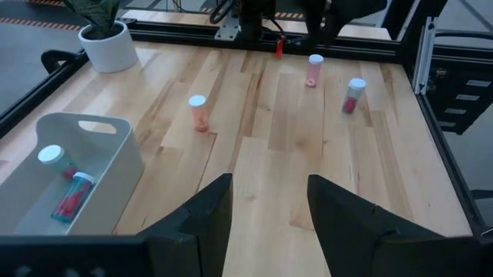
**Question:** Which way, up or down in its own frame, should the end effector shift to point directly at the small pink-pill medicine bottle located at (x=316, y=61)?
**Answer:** up

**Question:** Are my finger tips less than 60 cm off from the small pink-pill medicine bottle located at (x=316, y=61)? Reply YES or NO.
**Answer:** YES

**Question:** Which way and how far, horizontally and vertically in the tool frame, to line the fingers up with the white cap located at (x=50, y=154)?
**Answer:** left by 26.6 cm / down by 6.9 cm

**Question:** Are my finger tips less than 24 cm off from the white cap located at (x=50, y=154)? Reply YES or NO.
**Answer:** NO

